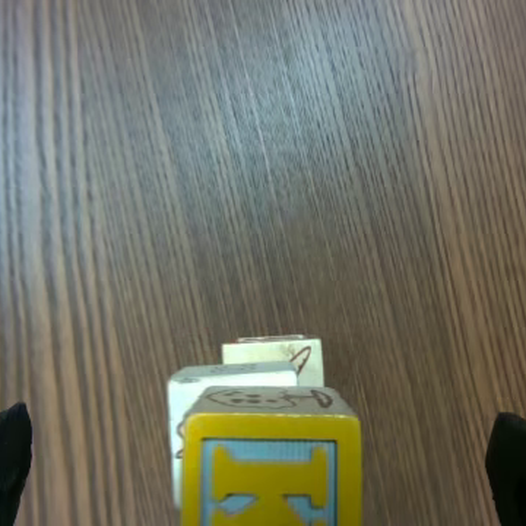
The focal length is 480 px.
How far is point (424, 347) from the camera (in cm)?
17.0
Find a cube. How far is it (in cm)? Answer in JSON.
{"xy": [272, 459], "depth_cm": 7.8}
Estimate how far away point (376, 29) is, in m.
0.183
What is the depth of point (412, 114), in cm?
18.0
